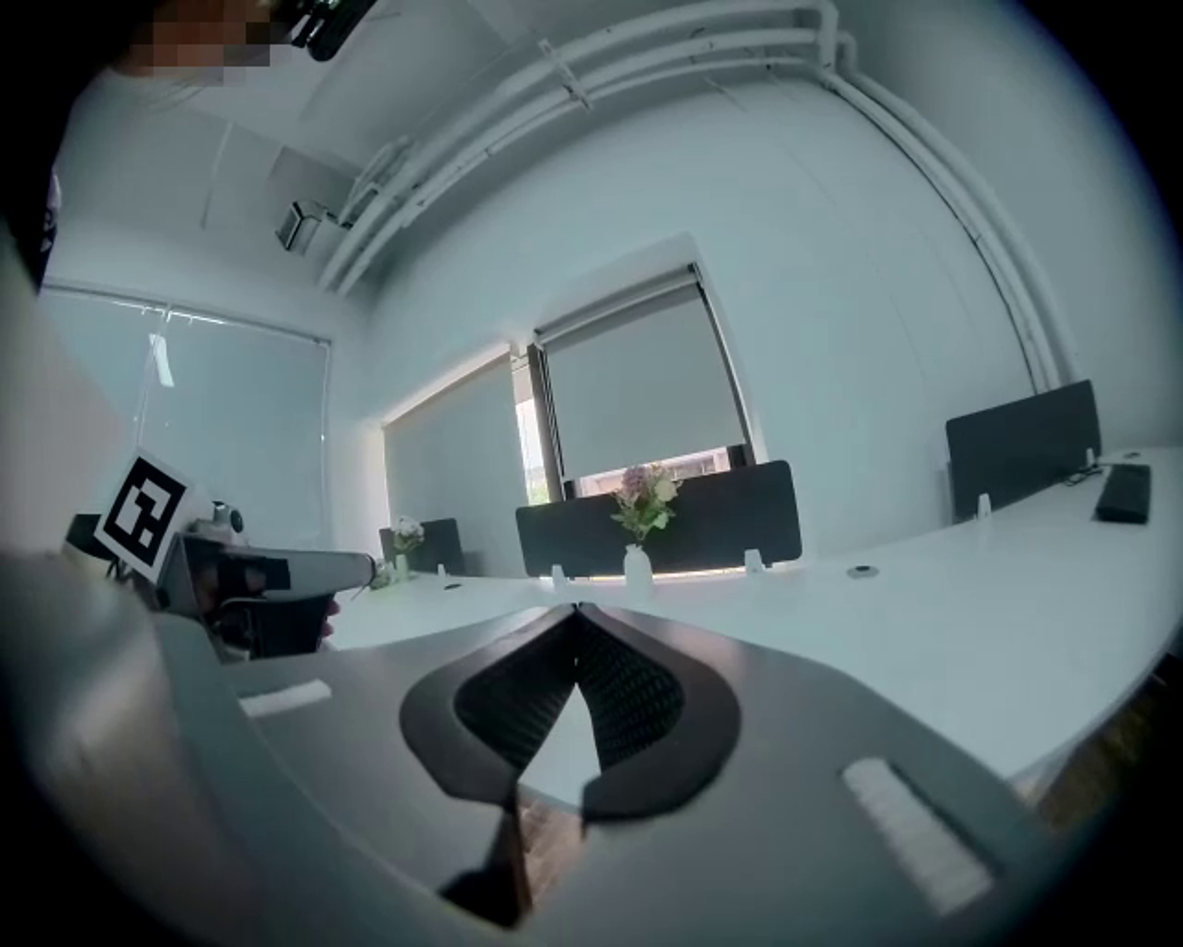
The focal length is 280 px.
The width across the flowers works out to 15.0 cm.
The distance from the camera to the flowers comes out to 57.3 cm.
